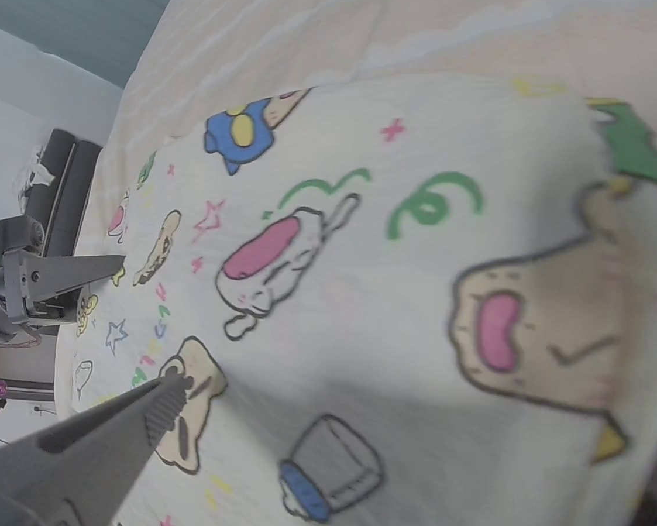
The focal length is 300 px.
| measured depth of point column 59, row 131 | 52.4 inches |
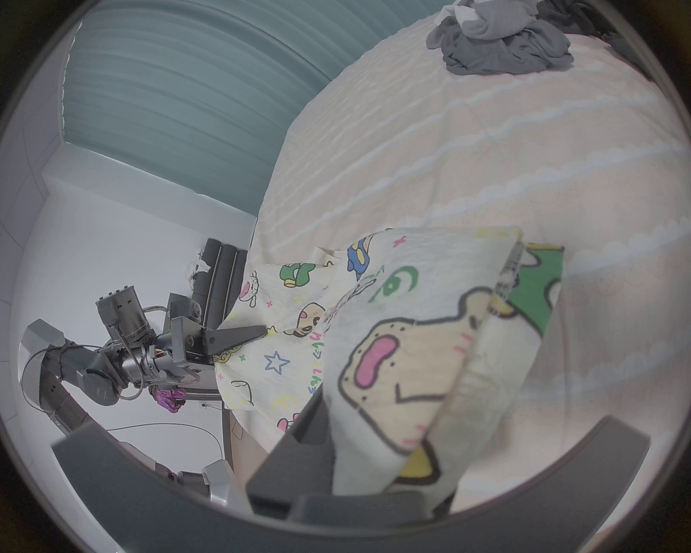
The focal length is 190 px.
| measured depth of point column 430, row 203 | 6.7 inches |
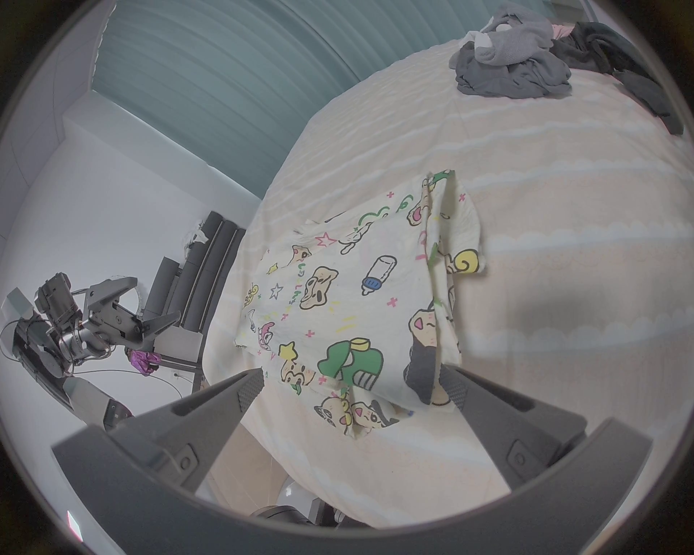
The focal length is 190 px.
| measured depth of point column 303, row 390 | 6.1 inches |
